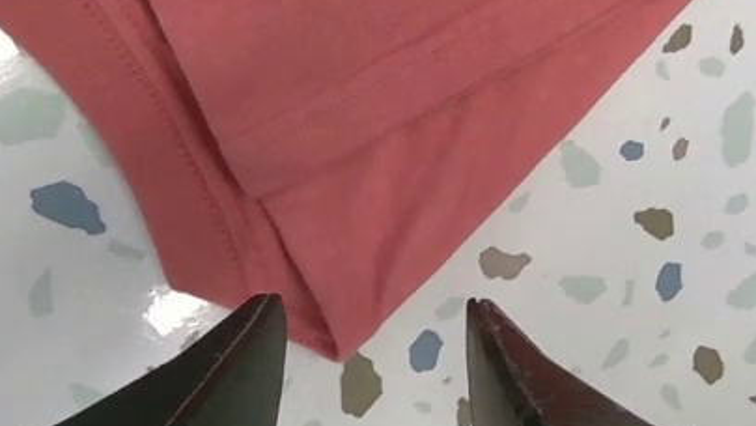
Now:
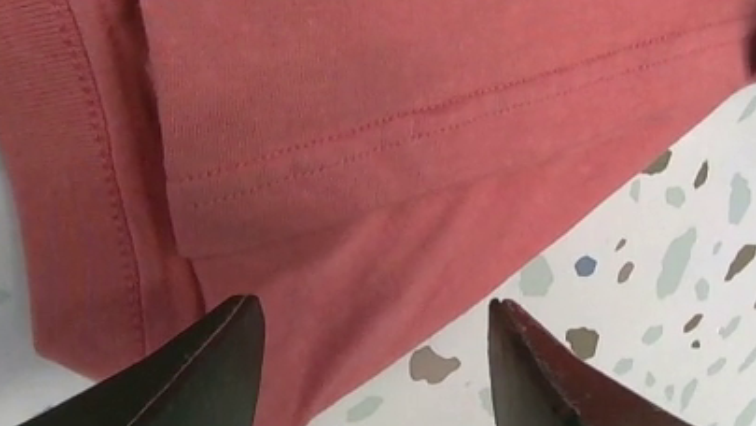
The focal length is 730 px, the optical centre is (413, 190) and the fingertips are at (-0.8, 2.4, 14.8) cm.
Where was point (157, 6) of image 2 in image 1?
[173, 22]
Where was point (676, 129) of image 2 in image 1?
[677, 1]
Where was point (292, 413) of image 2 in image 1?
[373, 312]
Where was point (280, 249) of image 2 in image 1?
[323, 178]
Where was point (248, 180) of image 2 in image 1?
[277, 130]
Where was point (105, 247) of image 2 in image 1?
[197, 205]
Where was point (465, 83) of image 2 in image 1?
[436, 13]
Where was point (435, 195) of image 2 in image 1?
[439, 110]
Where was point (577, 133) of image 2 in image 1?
[560, 28]
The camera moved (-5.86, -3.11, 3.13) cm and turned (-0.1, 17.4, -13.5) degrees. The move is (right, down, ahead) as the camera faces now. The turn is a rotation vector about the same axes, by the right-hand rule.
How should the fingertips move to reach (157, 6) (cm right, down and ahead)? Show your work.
Same point in image 1: (173, 22)
Lens distortion: small
Corrected for the turn = (173, 22) rotated by (0.1, -17.4, 13.5) degrees = (-50, -94)
Disparity in x = -50 - 157 = -207 px
Pixels from centre = -50 - 413 = -463 px
Depth = (focal length · move right - pixels from centre · move ahead) / disparity = (730 · (-5.86) - (-463) · 3.13) / (-207) = (-4277.8 - (-1449.19)) / (-207) = -2828.61 / (-207) = 13.7 cm
Right of the camera = (x - centre x) · depth / focal length = (157 - 413) · 13.7 / 730 = -4.8 cm
Down from the camera = (y - centre y) · depth / focal length = (6 - 190) · 13.7 / 730 = -3.5 cm
From the fingertips = (right, down, depth) - fingertips = (-4.8, -3.5, 13.7) - (-0.8, 2.4, 14.8) = (-4.0, -5.9, -1.1) cm
Between the fingers? no
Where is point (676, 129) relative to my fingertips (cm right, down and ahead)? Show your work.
Same point in image 1: (677, 1)
Lens distortion: small
Corrected for the turn = (677, 1) rotated by (0.1, -17.4, 13.5) degrees = (480, 50)
Disparity in x = 480 - 676 = -196 px
Pixels from centre = 480 - 413 = 67 px
Depth = (focal length · move right - pixels from centre · move ahead) / disparity = (730 · (-5.86) - 67 · 3.13) / (-196) = (-4277.8 - 209.71) / (-196) = -4487.51 / (-196) = 22.9 cm
Right of the camera = (x - centre x) · depth / focal length = (676 - 413) · 22.9 / 730 = 8.3 cm
Down from the camera = (y - centre y) · depth / focal length = (129 - 190) · 22.9 / 730 = -1.9 cm
From the fingertips = (right, down, depth) - fingertips = (8.3, -1.9, 22.9) - (-0.8, 2.4, 14.8) = (9.1, -4.3, 8.1) cm
Between the fingers? no
